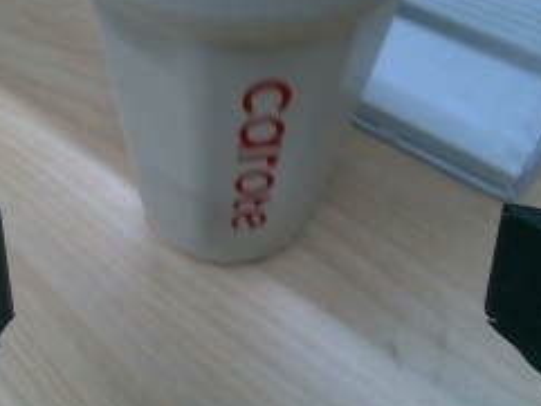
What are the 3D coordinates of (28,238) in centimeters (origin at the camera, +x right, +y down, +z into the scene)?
(-9.5, 1.4, 18.2)

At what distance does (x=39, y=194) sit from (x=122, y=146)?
42 mm

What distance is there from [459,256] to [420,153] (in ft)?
0.17

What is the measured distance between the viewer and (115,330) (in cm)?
16.6

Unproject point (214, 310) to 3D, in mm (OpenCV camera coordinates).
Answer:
(-21, 38, 175)

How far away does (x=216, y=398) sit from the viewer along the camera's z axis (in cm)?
15.8

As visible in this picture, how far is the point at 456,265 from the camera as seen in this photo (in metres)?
0.20

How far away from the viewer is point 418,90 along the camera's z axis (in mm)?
236

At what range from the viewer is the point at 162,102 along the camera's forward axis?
12.0 centimetres

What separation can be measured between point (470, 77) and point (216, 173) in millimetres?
162

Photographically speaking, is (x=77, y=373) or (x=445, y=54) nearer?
(x=77, y=373)

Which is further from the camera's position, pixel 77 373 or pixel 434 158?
pixel 434 158

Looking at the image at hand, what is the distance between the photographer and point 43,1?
275mm

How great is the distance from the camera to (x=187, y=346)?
166 millimetres

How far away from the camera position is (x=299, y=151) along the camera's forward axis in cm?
14.0

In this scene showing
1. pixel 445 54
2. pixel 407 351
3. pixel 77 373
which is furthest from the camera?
pixel 445 54

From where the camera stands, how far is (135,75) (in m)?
0.12

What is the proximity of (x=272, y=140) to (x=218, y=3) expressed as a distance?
0.05 m

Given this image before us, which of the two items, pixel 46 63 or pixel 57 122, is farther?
pixel 46 63

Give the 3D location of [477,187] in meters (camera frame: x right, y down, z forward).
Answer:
(0.087, -0.007, 0.223)

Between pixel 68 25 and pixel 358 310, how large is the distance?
21.7 cm

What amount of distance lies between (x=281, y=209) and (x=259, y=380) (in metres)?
0.06

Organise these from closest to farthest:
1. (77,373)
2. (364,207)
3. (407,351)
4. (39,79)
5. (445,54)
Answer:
(77,373) → (407,351) → (364,207) → (39,79) → (445,54)
